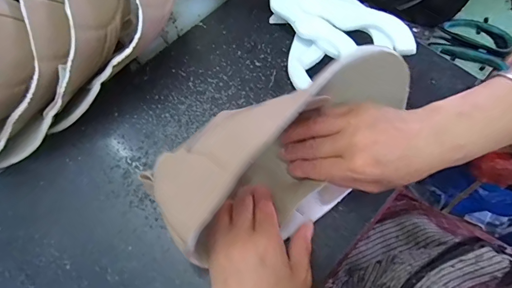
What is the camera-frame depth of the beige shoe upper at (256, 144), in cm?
31.3
